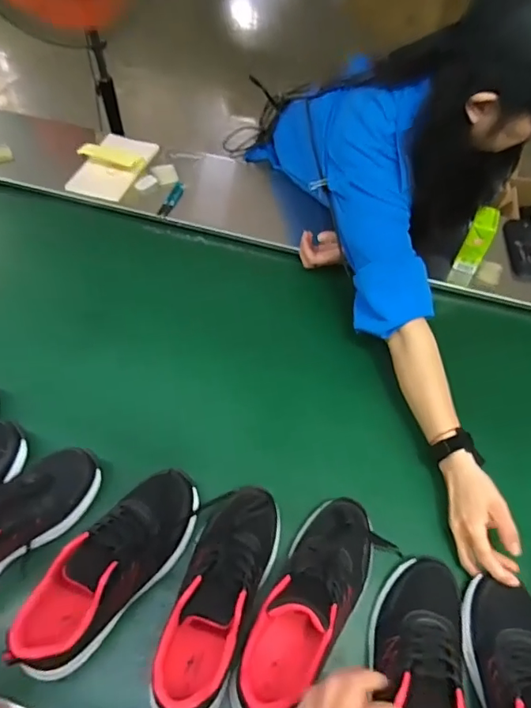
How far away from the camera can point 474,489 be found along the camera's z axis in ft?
2.068

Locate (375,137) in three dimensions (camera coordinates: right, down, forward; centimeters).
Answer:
(16.9, -33.1, 75.5)

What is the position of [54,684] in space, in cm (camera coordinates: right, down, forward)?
(-24.2, 37.8, 56.4)

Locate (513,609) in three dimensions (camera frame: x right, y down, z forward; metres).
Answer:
(0.285, 0.294, 0.568)

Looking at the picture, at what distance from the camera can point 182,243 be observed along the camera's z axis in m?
0.961

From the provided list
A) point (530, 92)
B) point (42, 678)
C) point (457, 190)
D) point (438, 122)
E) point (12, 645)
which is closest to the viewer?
point (12, 645)

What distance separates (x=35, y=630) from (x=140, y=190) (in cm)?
81.5

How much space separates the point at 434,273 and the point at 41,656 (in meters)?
0.862

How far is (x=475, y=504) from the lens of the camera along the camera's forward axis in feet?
2.049

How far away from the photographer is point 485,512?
0.619 meters

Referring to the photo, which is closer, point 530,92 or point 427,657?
point 427,657

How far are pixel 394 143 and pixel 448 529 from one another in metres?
0.559

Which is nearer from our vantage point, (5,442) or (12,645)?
(12,645)

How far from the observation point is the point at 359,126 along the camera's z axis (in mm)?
780

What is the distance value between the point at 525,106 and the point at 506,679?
2.252ft

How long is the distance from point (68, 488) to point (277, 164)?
0.781 metres

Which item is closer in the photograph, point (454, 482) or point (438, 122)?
point (454, 482)

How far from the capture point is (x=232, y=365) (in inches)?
36.49

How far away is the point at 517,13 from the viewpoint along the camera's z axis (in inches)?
23.23

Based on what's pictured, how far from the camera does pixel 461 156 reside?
791 millimetres

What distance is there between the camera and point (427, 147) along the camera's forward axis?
76.0 cm

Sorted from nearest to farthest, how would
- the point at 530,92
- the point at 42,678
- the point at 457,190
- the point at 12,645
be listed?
the point at 12,645 < the point at 42,678 < the point at 530,92 < the point at 457,190

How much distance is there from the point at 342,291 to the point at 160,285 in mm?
346
